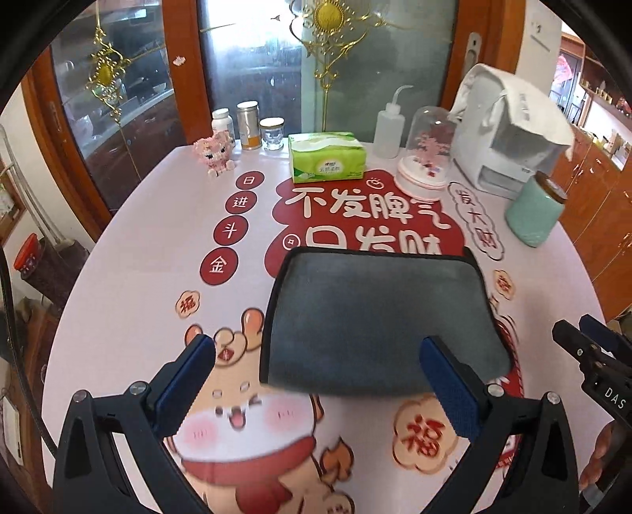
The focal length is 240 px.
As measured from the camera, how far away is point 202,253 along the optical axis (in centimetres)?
33.0

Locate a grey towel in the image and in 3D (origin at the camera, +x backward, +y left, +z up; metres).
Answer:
(379,320), at (-0.262, -0.073, -0.059)

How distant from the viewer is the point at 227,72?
1.398 feet

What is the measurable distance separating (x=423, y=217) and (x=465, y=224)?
0.090 meters

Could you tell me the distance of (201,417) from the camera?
201 millimetres

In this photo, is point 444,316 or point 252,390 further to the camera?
point 444,316

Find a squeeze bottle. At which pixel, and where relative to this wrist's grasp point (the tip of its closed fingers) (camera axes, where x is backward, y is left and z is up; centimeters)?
(389, 129), offset (-31.8, -16.5, 33.6)

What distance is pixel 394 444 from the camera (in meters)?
0.189

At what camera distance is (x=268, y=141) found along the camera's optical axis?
50.3 centimetres

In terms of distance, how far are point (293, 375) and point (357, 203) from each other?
0.966 ft

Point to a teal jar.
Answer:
[535, 211]

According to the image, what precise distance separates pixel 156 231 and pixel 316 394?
36.6cm

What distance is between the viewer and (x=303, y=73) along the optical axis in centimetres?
44.3

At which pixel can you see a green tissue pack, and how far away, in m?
[325,156], 0.389 m

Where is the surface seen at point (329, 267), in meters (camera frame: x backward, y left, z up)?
(-0.305, -0.019, 0.000)

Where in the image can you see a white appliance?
[505, 134]

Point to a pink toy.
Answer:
(215, 152)

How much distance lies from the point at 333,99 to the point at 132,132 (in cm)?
135.7

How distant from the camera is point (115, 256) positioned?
324mm

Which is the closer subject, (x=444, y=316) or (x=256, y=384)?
(x=256, y=384)

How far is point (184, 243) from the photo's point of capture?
0.341 m

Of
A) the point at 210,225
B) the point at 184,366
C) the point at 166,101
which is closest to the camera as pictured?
the point at 184,366

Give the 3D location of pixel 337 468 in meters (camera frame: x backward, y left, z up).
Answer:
(-0.177, -0.023, -0.196)
